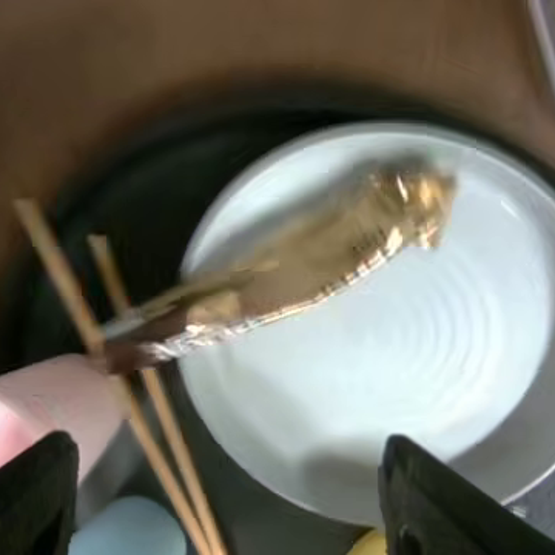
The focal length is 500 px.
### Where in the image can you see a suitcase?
Not in the image

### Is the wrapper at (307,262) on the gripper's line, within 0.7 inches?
No

